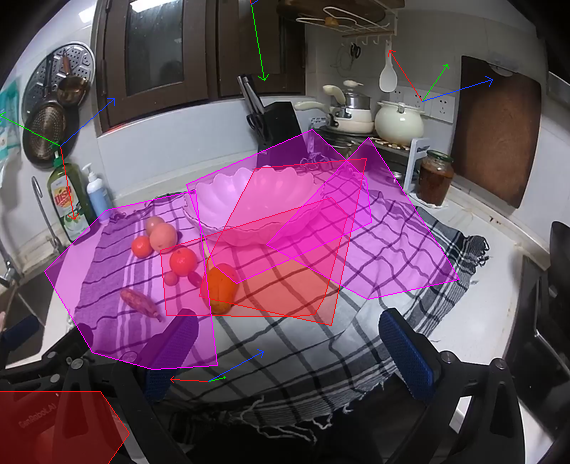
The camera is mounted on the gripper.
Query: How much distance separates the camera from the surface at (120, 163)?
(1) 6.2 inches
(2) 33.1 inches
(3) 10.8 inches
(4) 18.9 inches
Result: (4)
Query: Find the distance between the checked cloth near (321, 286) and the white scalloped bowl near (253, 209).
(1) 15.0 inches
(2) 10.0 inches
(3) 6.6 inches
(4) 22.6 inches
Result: (2)
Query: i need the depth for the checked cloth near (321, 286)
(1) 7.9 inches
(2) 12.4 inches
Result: (2)
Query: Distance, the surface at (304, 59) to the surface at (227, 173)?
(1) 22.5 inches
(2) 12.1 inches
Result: (1)
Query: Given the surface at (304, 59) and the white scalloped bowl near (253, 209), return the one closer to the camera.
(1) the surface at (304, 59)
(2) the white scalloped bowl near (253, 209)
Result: (2)
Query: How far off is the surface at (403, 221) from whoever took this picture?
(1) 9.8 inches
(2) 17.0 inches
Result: (2)
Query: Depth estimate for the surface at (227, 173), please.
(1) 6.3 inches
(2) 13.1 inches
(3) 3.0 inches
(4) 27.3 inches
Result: (4)
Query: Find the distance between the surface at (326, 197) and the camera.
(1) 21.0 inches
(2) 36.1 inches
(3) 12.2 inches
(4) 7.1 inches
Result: (1)
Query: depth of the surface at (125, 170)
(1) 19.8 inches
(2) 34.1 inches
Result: (1)
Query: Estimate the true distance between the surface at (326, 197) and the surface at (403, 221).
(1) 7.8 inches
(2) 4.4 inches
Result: (1)
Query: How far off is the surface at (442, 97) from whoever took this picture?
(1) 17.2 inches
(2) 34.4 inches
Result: (1)
